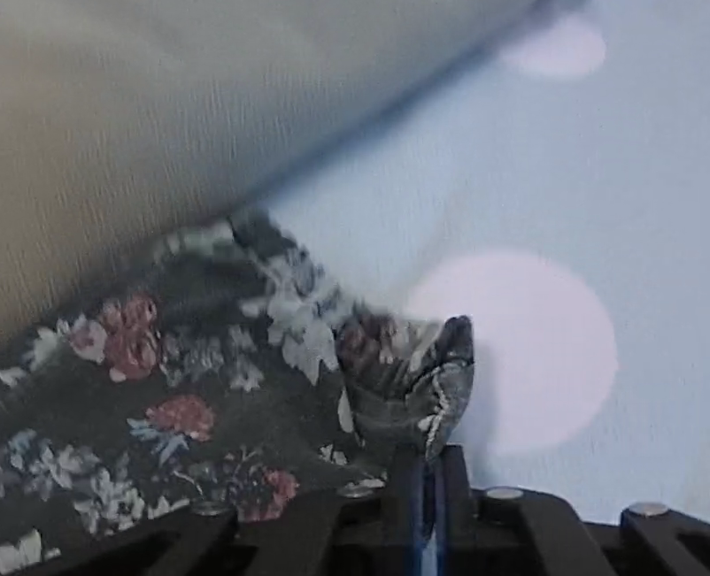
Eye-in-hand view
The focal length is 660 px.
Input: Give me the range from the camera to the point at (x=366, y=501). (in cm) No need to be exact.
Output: 10 cm
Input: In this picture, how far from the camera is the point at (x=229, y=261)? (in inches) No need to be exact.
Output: 7 in
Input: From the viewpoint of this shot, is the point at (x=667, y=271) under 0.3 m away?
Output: yep
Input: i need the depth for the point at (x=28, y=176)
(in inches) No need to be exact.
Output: 7 in
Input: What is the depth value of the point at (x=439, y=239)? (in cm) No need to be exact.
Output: 21 cm
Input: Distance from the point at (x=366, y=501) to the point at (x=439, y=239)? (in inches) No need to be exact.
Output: 5 in
